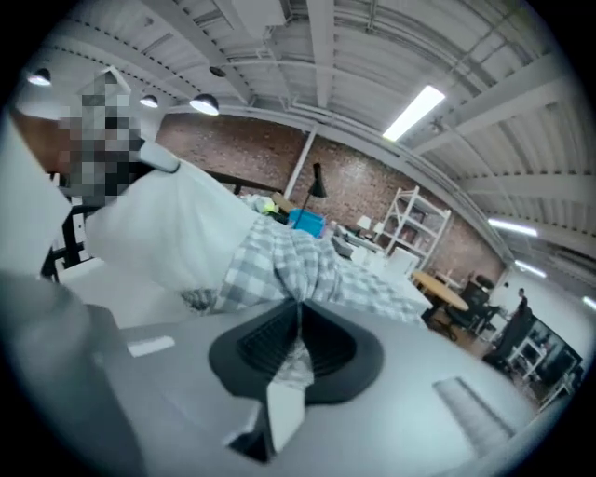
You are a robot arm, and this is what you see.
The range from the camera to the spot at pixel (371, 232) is two hundred eighty-two centimetres.
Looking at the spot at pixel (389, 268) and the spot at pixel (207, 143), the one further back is the spot at pixel (207, 143).
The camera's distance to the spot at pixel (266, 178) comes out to two hundred ninety-seven centimetres.
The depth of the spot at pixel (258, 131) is two hundred eighty centimetres.
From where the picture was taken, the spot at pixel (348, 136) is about two hundred fifty centimetres away.
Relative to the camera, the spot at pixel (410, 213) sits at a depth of two hundred fifty-eight centimetres.
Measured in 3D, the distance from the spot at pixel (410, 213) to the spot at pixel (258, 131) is three hundred eighty-eight centimetres.
